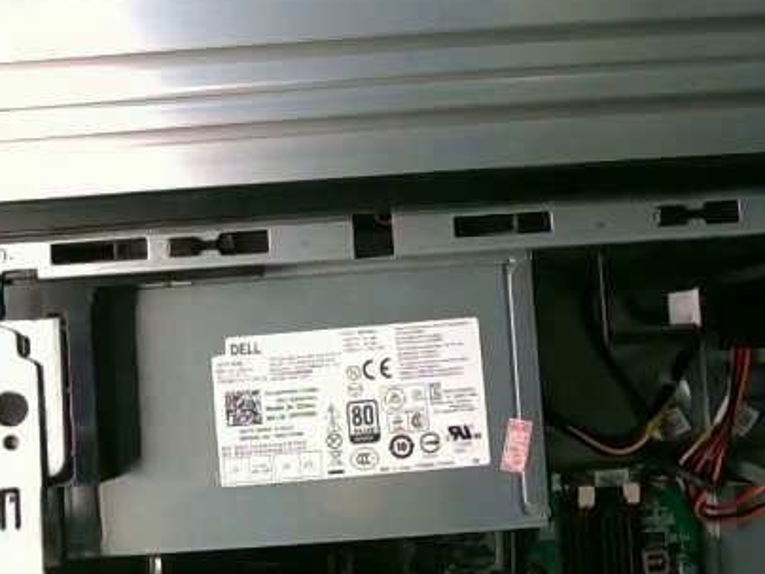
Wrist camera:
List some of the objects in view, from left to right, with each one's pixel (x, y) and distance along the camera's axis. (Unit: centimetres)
grey power supply unit: [284, 408]; 21.4 cm
black cable bundle: [589, 305]; 36.8 cm

